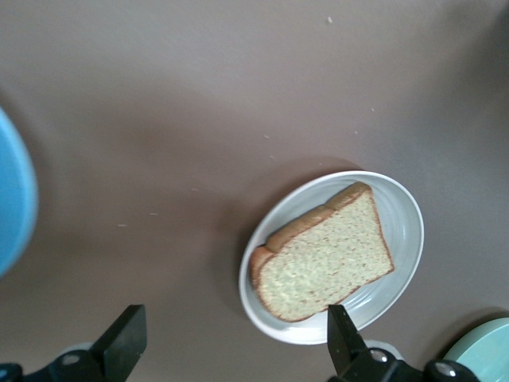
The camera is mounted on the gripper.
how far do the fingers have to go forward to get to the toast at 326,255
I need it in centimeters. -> 14.3
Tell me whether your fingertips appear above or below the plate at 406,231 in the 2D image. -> below
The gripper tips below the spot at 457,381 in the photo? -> no
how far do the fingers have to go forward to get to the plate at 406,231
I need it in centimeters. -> 16.9
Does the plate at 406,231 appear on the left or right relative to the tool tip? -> right
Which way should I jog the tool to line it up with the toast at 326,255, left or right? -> right
